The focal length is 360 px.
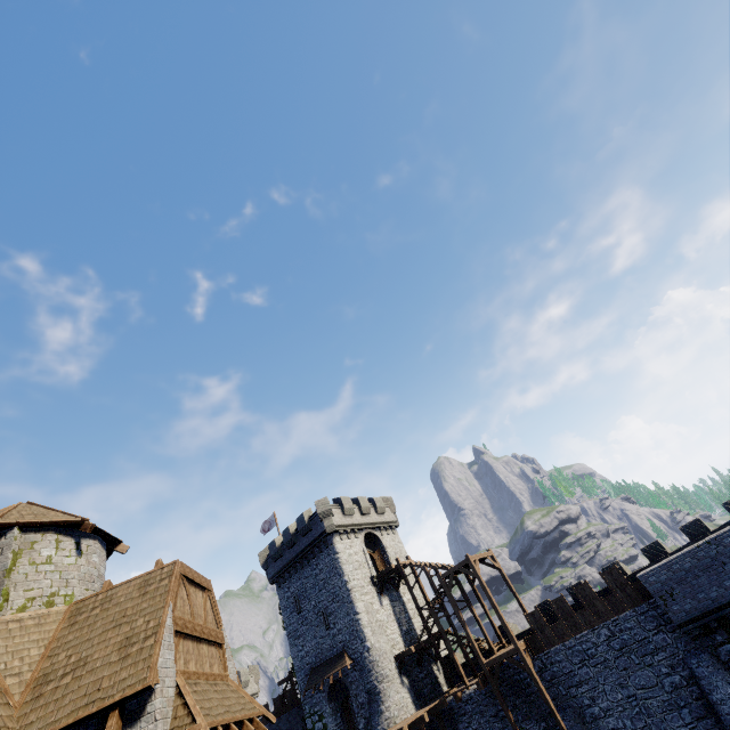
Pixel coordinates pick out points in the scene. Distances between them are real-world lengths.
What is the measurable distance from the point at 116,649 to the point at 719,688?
27.1m

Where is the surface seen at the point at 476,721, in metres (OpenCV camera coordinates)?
(7.46, 23.91, 24.48)

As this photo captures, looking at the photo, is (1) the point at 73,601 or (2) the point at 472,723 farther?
(2) the point at 472,723

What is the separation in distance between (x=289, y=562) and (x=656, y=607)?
29.3 meters

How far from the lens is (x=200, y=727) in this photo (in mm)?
7855

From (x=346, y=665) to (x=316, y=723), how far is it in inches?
254

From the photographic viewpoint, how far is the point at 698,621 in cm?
1956

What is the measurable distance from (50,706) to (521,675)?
27.4 meters

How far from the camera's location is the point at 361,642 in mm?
29156

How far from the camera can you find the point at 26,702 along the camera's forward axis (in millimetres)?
8219

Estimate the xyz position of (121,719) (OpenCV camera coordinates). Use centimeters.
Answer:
(-515, 749, 772)

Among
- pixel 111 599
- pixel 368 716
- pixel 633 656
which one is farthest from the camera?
pixel 368 716

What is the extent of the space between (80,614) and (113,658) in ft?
8.38

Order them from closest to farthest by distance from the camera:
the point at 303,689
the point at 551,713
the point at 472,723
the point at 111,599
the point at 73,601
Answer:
the point at 111,599 < the point at 73,601 < the point at 551,713 < the point at 472,723 < the point at 303,689

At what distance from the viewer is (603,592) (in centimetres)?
2544

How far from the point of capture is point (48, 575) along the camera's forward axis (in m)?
11.2

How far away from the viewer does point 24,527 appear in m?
11.6

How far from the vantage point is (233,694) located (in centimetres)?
1148

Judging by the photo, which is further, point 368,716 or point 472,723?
point 368,716

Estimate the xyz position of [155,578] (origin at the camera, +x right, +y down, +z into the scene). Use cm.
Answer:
(-625, 639, 1090)

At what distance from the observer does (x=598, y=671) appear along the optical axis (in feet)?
72.1

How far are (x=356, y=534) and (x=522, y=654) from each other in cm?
1663

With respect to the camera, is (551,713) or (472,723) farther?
(472,723)
